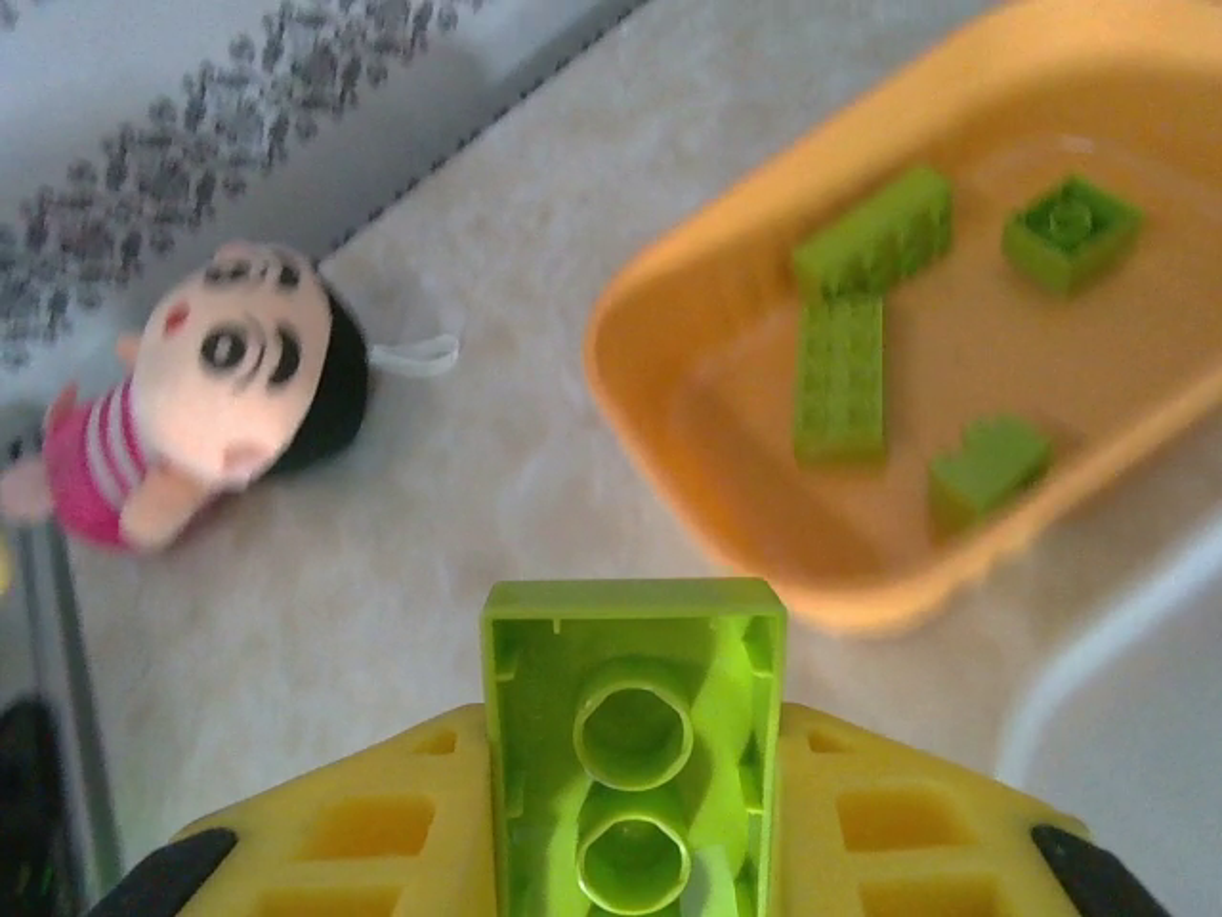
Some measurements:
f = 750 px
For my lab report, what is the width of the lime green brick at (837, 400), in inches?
Somewhere near 1.2 in.
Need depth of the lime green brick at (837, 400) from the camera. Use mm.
Somewhere near 271 mm.
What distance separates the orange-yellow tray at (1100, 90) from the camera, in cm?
I'd estimate 28.7 cm.
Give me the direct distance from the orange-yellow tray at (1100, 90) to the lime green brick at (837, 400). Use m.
Straight line: 0.163 m.
